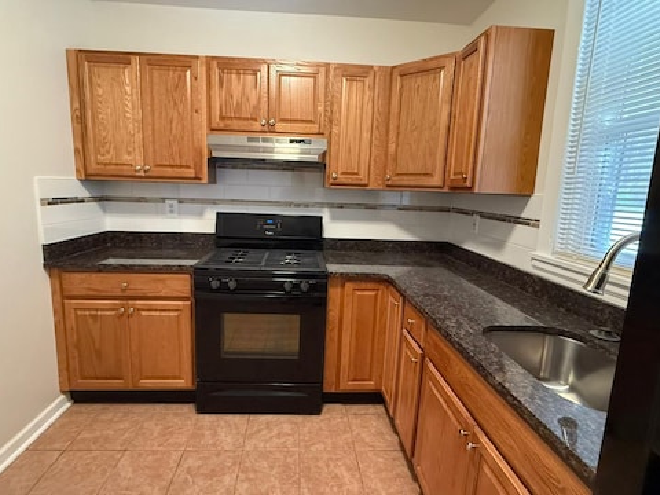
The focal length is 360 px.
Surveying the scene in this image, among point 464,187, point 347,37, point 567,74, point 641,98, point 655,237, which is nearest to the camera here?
point 655,237

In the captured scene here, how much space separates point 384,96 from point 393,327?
1.46m

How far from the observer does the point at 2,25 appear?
1.63 metres

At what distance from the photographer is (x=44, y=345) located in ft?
6.46

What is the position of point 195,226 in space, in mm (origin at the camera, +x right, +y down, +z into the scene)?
(-1007, -159, 2621)

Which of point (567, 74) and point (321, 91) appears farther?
point (321, 91)

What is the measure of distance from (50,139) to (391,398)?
2453 millimetres

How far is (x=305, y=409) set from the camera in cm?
222

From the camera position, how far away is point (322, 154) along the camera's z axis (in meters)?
2.28

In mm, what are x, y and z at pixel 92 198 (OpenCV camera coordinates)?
(-1636, -336, 2384)

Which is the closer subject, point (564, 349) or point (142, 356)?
point (564, 349)

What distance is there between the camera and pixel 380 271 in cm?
219

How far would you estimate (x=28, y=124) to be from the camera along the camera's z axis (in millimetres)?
1805

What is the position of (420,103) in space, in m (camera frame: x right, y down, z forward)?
(0.55, -0.88, 2.20)

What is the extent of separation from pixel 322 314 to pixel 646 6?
75.6 inches

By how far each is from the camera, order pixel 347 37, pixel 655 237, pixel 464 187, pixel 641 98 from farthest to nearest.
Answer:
pixel 347 37
pixel 464 187
pixel 641 98
pixel 655 237

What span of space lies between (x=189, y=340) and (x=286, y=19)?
221 cm

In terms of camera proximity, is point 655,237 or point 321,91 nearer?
point 655,237

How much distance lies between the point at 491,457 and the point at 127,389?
2102 millimetres

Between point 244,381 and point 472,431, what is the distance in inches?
56.5

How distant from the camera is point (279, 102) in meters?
2.26

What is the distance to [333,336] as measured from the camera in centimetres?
222

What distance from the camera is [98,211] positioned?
2.45m
